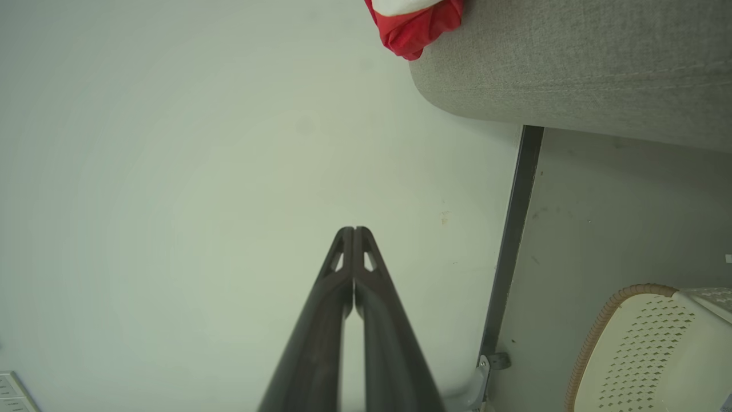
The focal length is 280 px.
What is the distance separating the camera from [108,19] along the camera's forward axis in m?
0.415

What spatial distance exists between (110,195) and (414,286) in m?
0.703

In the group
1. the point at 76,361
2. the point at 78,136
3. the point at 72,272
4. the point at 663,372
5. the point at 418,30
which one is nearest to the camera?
the point at 418,30

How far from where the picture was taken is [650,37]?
115 millimetres

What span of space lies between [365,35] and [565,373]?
2.727 ft

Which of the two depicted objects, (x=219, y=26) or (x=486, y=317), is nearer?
(x=219, y=26)

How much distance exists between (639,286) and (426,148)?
1.386ft

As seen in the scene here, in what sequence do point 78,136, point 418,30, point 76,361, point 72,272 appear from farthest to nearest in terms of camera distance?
point 76,361 > point 72,272 > point 78,136 > point 418,30

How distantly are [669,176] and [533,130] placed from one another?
0.278 m

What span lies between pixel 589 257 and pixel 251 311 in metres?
0.766

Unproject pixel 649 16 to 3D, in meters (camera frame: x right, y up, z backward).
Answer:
(0.123, 0.091, -0.111)

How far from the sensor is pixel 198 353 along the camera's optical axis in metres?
0.727

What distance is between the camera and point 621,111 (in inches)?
6.24

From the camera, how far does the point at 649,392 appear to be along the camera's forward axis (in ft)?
1.321

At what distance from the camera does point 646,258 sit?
0.443 meters

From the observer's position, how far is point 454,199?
668 mm

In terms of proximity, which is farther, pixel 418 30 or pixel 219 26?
pixel 219 26

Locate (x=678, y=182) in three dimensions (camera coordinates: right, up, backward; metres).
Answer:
(0.460, 0.066, -0.389)

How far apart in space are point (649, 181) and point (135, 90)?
86.3 centimetres

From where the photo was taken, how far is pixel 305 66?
0.500 m

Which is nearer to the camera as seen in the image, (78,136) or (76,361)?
(78,136)

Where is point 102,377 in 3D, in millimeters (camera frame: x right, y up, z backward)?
(-689, -392, -697)

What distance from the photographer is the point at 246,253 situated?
635 millimetres
